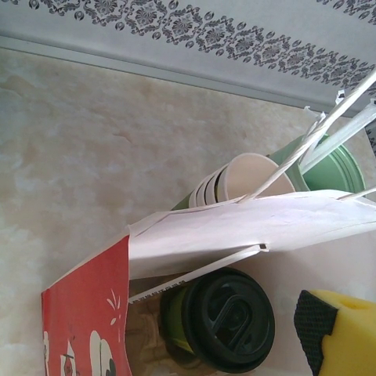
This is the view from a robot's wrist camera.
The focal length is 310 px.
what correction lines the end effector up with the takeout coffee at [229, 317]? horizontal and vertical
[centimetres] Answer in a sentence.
7.4 cm to the right and 14.2 cm down should do it.
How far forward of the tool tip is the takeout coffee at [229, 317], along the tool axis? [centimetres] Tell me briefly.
12.0 cm forward.
